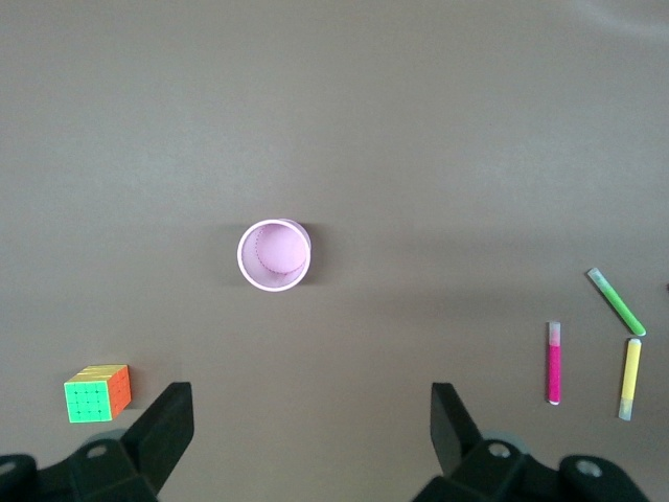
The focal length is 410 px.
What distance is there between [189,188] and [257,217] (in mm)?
106

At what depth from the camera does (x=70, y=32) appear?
1.814 feet

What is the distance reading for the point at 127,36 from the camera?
0.555m

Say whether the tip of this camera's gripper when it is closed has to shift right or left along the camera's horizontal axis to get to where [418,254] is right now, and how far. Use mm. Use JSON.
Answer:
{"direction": "right", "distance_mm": 131}

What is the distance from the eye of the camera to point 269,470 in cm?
64.7

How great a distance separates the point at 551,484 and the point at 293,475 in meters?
0.638

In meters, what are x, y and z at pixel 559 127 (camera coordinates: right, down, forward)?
(0.322, -0.186, 0.583)

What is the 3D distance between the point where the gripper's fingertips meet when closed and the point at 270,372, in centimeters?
48.5

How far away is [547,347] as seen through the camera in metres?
0.629

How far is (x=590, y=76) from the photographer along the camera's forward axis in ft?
1.884

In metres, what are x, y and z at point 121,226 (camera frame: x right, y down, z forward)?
(-0.316, -0.042, 0.590)

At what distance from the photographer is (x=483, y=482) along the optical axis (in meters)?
0.095

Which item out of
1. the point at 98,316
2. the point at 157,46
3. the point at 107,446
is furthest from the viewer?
the point at 98,316

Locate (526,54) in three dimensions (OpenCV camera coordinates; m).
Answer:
(0.267, -0.284, 0.568)

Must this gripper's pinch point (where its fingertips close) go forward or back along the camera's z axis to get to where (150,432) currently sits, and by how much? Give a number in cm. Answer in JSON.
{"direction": "back", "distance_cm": 4.6}

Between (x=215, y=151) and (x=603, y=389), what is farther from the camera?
(x=603, y=389)

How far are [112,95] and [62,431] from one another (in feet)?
1.701

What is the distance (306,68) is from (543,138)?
0.355 metres

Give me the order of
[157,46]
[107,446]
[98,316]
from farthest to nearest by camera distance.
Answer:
[98,316], [157,46], [107,446]

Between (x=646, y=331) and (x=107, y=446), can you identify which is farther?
(x=646, y=331)

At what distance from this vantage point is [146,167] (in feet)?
1.901

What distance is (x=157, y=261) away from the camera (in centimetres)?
59.8

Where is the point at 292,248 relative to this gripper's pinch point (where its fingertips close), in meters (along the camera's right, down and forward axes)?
(-0.056, -0.073, 0.426)

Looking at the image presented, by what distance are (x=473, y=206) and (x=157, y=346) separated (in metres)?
0.520

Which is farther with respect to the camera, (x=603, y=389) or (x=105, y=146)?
(x=603, y=389)

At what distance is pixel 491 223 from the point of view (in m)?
0.601

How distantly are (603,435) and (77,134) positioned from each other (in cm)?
92.9
